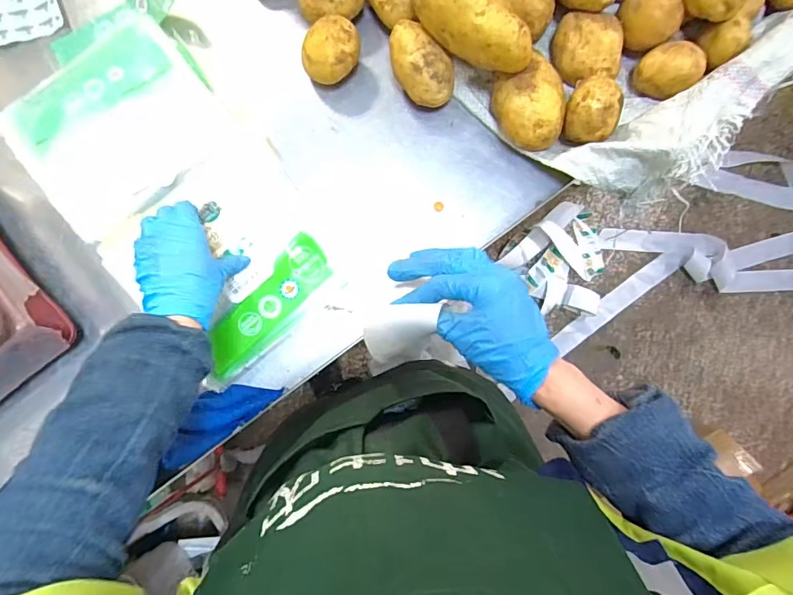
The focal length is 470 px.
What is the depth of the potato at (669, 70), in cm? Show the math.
Edge pixels: (632, 88), (703, 51)
Real size ≈ 8.7 cm
Size in pixels = sqrt((703 - 632)^2 + (88 - 51)^2) = 80 px
Depth = focal length * real size / size in pixels = 470 * 8.7 / 80 = 51.1 cm
